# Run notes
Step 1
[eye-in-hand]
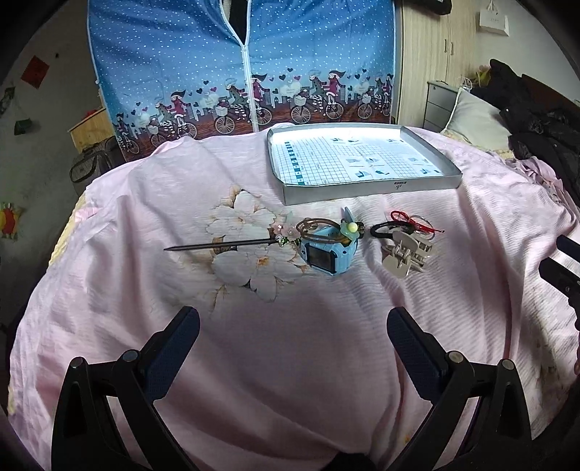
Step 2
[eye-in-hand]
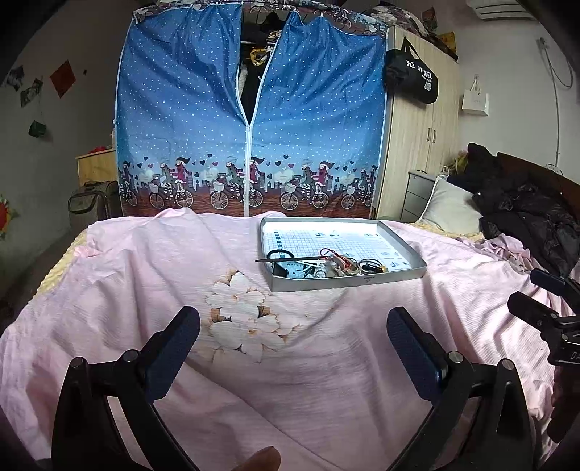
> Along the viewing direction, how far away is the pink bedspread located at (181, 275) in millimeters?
356
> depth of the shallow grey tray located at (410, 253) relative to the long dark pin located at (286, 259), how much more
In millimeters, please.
106
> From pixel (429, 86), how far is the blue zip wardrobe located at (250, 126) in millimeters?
1088
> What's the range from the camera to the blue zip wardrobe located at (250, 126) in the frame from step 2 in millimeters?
970
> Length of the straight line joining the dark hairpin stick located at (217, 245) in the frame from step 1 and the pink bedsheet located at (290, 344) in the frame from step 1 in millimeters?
146
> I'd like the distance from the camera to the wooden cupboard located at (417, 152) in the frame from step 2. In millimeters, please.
1248
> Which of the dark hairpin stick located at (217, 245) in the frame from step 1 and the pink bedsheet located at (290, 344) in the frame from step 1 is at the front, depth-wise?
pink bedsheet
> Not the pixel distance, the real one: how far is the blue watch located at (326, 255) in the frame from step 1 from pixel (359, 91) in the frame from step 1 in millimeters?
1068
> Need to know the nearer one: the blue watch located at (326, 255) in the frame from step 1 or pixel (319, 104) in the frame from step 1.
blue watch located at (326, 255) in the frame from step 1
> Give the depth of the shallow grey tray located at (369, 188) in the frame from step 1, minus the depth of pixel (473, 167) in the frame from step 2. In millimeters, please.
-611
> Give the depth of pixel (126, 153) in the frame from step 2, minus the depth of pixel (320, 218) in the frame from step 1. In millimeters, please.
585
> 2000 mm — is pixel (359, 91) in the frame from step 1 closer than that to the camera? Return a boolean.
true
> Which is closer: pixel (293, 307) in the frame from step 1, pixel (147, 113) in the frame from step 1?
pixel (293, 307) in the frame from step 1
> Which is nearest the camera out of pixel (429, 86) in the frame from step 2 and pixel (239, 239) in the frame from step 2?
pixel (239, 239) in the frame from step 2
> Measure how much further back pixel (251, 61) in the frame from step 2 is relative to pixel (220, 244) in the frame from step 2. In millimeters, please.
393
